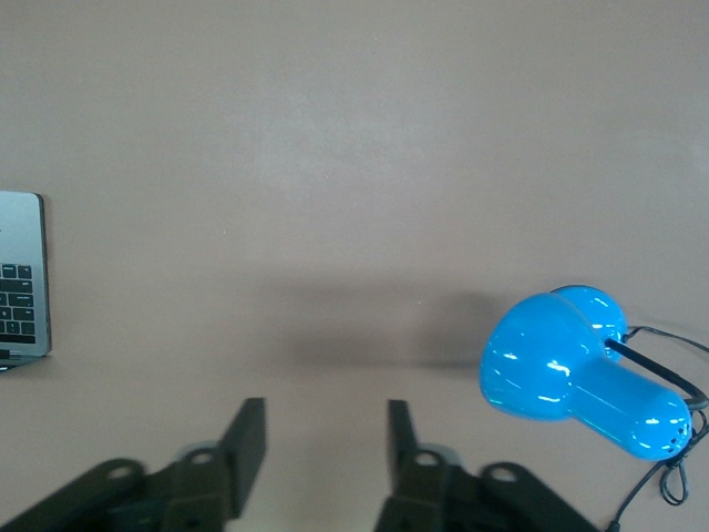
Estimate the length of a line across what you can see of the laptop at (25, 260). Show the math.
Real span ~ 22.3 cm
Edge pixels: (25, 192), (25, 364)
Span in pixels = 364 - 192 = 172 px
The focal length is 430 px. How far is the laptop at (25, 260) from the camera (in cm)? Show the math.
Depth = focal length * real span / span in pixels = 430 * 22.3 / 172 = 55.8 cm
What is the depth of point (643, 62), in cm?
52.7
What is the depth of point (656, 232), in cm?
56.3
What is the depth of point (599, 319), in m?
0.573
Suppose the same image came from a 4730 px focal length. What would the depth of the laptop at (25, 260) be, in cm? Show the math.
Depth = focal length * real span / span in pixels = 4730 * 22.3 / 172 = 613.2 cm
